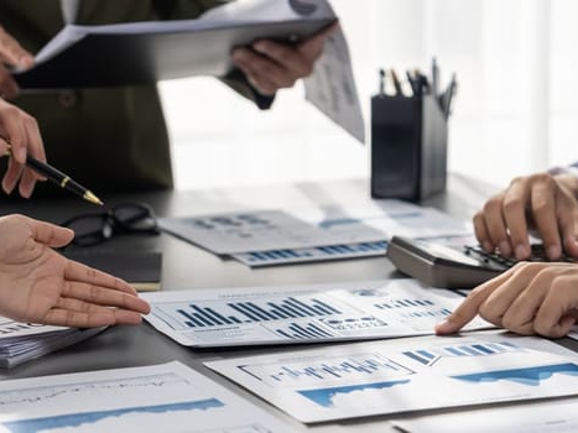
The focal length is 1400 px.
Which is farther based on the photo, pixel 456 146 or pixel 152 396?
pixel 456 146

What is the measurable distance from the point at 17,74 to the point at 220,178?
1.75 metres

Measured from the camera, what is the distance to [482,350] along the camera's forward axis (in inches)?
51.3

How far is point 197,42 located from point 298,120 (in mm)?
1768

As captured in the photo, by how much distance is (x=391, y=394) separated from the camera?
46.1 inches

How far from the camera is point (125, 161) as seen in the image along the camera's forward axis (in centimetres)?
222

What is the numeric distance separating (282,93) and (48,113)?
5.08 ft

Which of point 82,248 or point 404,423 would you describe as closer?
point 404,423

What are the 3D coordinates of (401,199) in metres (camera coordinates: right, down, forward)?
(0.17, -0.03, 2.13)

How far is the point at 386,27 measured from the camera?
364cm

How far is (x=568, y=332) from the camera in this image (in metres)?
1.37

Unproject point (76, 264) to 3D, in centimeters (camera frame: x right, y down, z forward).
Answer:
(-21, 5, 135)

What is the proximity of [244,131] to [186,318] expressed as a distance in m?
2.19

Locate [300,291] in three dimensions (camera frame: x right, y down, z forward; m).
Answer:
(0.01, 0.08, 1.55)

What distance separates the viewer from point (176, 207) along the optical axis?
2.09 meters

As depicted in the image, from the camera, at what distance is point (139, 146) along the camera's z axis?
2234mm

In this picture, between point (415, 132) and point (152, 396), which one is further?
point (415, 132)

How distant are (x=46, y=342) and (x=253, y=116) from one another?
2.34 meters

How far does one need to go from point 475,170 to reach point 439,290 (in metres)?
2.34

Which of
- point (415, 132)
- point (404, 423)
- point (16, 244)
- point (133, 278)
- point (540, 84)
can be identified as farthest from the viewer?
point (540, 84)

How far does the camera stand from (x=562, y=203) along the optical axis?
1799 millimetres

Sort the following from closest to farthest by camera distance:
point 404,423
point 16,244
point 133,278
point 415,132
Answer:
point 404,423 < point 16,244 < point 133,278 < point 415,132

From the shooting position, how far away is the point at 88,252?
171 cm
